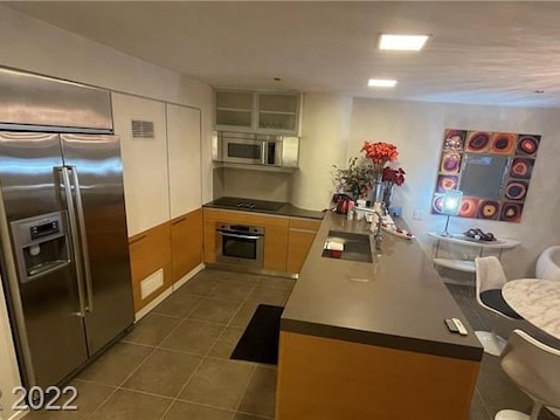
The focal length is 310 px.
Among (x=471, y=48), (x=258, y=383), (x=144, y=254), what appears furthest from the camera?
(x=144, y=254)

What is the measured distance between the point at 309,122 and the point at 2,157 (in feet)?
9.56

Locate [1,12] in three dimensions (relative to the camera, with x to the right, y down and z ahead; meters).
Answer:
(-1.40, -1.01, 1.74)

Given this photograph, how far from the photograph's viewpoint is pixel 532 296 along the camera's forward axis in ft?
7.24

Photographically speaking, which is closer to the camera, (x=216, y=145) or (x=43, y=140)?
(x=43, y=140)

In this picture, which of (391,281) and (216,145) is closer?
(391,281)

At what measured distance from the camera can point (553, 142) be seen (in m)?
3.39

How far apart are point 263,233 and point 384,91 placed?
2185mm

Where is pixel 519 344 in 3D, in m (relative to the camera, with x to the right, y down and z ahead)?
(1.43, 0.80, 1.71)

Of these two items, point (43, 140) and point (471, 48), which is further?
point (43, 140)

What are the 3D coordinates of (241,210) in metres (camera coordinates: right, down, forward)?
(-0.47, 0.00, 4.02)

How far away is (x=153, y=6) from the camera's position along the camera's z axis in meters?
1.45

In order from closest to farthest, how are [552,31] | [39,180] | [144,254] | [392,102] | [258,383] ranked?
1. [552,31]
2. [39,180]
3. [258,383]
4. [144,254]
5. [392,102]

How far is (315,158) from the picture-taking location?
397 centimetres

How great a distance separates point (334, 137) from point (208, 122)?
62.6 inches

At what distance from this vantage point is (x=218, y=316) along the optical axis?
3212mm

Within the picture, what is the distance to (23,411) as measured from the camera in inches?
82.3

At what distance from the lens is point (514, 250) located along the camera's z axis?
12.2 ft

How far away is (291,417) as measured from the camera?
1503mm

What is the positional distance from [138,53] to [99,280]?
1.74 meters

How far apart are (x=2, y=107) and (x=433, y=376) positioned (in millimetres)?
2512

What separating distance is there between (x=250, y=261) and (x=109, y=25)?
2.92m

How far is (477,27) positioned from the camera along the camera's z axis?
4.23 ft
